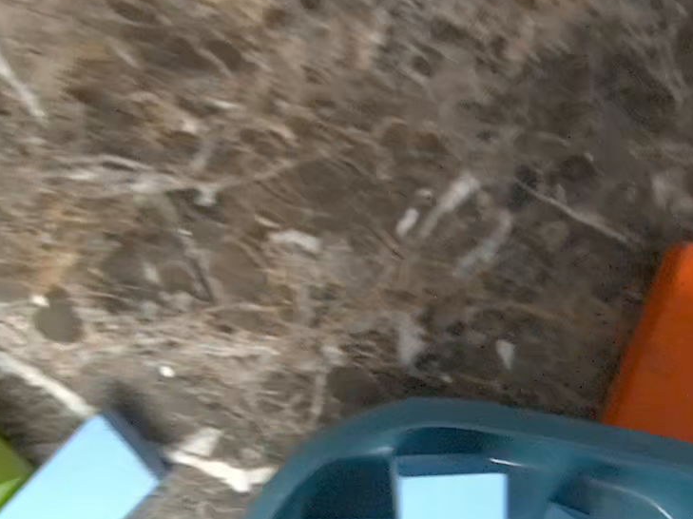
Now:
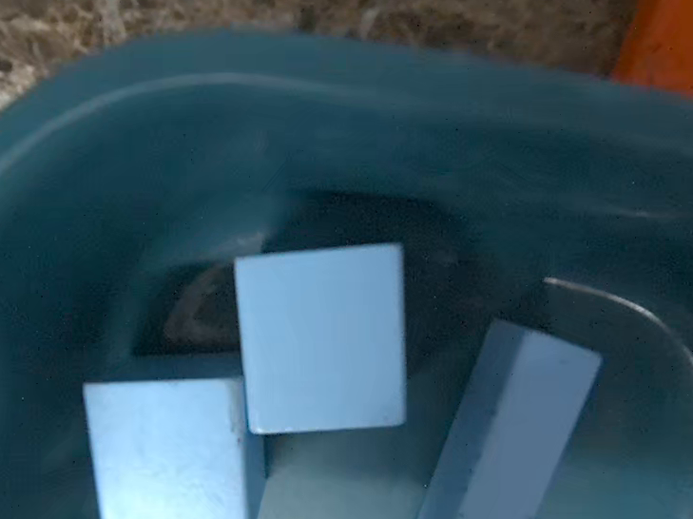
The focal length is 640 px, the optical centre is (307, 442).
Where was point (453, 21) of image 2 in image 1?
[524, 316]
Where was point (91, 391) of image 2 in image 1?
out of view
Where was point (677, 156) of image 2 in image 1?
[677, 468]
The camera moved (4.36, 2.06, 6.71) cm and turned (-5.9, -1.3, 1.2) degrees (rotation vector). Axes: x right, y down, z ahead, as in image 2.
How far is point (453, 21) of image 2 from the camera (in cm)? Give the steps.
In image 1: (524, 316)
Lens distortion: small, but non-square pixels can throw off triangulation
Depth by eye ≈ 13.1 cm
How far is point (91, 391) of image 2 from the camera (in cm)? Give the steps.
In image 1: out of view, so can't triangulate
Depth by eye ≈ 12.0 cm
